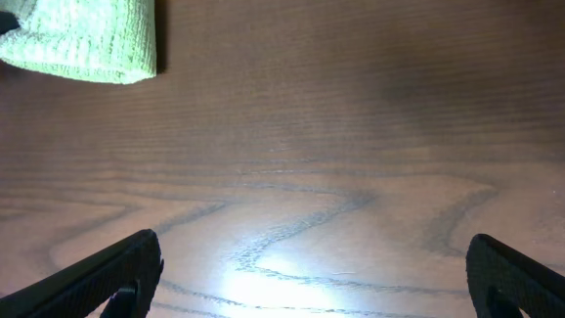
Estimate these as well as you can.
- to reach the green cloth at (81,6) the gripper should move how much each direction in its frame
(in inches) Number only. Count left and up and forward as positive.
= [+7.4, +2.5, +8.0]
